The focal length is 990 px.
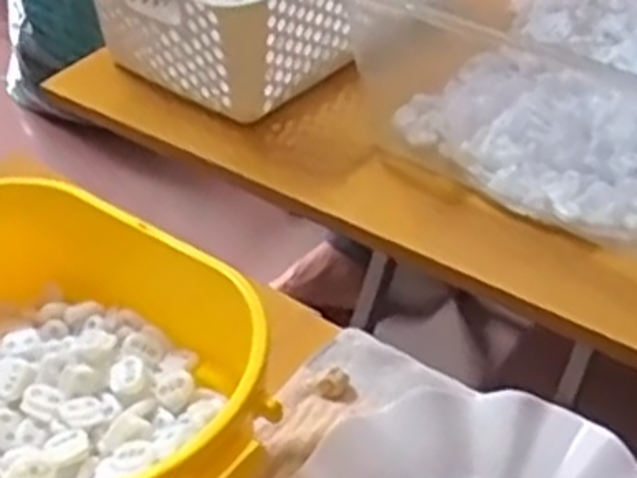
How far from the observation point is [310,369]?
571 millimetres

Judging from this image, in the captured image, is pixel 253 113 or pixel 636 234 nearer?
pixel 636 234

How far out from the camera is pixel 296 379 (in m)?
0.569

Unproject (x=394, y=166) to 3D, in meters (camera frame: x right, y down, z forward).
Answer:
(0.053, -0.052, 0.708)

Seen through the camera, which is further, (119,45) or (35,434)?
(119,45)

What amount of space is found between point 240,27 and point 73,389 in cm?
30.4

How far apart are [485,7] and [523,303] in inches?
14.73

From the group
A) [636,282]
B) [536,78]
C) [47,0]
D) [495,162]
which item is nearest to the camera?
[636,282]

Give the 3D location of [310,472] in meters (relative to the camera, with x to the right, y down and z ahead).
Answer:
(-0.004, 0.113, 0.485)

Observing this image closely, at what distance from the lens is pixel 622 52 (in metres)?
0.767

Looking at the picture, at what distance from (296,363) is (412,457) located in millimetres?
108

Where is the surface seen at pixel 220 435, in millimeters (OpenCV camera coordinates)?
(-41, 82, 416)

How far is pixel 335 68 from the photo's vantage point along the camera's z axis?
80.0cm

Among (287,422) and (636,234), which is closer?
(287,422)

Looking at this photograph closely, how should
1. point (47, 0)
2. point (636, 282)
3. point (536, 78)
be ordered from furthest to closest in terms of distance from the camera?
point (47, 0), point (536, 78), point (636, 282)

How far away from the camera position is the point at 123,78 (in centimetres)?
83.2

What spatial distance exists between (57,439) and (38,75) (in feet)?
3.799

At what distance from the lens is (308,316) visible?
605 mm

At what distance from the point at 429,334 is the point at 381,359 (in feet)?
2.060

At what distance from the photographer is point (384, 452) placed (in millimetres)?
495

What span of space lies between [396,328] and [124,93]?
20.31 inches

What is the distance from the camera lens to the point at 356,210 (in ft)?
2.243

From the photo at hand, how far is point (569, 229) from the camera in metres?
0.647
